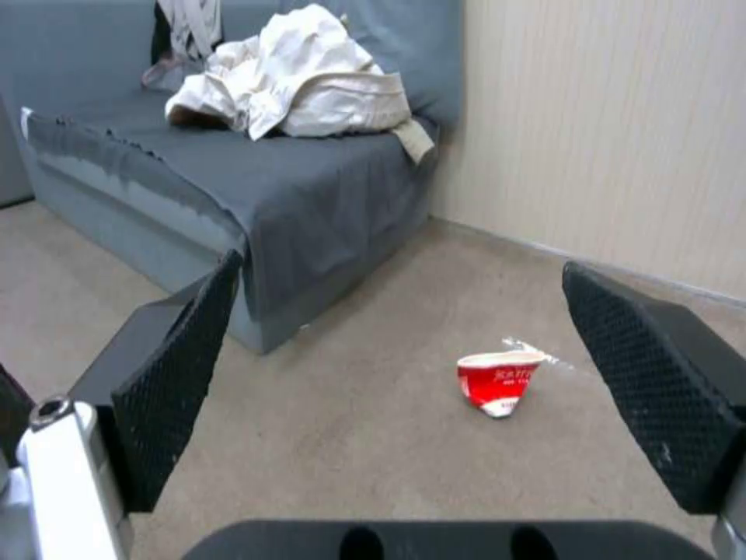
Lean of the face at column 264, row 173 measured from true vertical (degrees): 88
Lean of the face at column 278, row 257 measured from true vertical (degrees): 1
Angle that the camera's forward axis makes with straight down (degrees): 63
